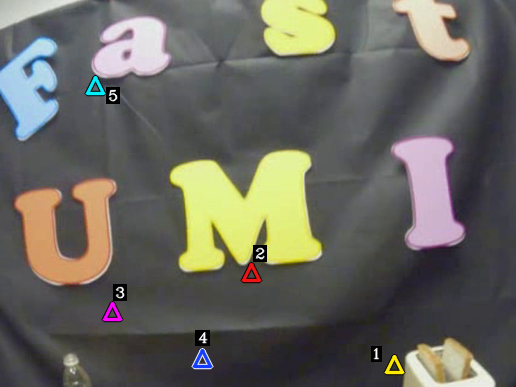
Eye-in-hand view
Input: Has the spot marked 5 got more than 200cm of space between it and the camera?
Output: Nope.
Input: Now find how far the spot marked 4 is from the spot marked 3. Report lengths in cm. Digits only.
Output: 27.3
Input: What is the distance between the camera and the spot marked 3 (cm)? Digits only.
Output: 88.7
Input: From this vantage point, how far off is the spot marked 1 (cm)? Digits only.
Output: 82.0
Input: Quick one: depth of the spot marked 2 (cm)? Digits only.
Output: 89.9
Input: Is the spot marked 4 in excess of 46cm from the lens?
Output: Yep.
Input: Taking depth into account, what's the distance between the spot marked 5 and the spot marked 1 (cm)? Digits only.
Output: 115.8
